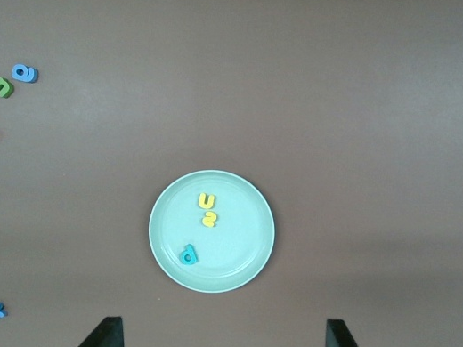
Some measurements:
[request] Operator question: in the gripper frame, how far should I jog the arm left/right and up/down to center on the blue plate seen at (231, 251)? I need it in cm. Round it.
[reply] Left by 2cm, then down by 7cm
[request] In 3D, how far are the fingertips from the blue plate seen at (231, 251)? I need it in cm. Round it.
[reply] Around 41cm
